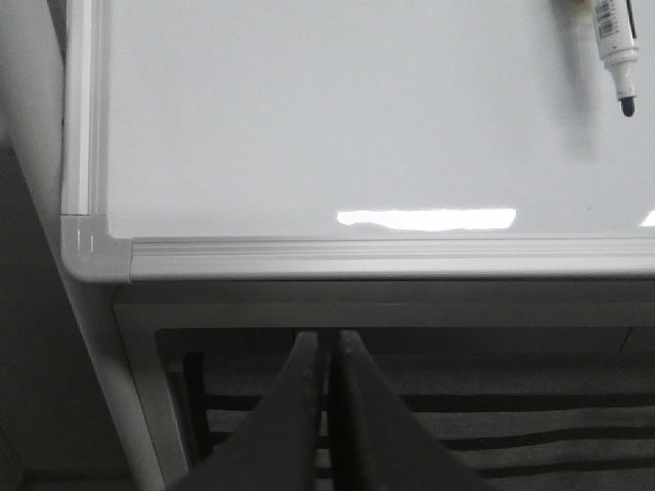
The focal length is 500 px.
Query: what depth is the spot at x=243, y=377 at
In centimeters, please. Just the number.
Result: 33.9
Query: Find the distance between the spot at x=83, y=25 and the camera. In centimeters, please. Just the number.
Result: 23.3
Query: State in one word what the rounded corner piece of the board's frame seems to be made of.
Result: Plastic
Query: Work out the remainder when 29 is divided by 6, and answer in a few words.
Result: The remainder is 5.
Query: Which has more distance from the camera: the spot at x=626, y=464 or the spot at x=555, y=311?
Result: spot at x=626, y=464
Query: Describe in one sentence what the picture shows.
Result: The lower part of a framed whiteboard is seen with a marker at the upper right, above a dim area with dark horizontal stripes and a dark gripper at the bottom.
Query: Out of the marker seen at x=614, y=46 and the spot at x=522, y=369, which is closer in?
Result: marker seen at x=614, y=46
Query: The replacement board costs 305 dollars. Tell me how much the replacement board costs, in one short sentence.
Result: The replacement board costs 305 dollars.
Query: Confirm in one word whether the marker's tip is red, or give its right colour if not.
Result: Black
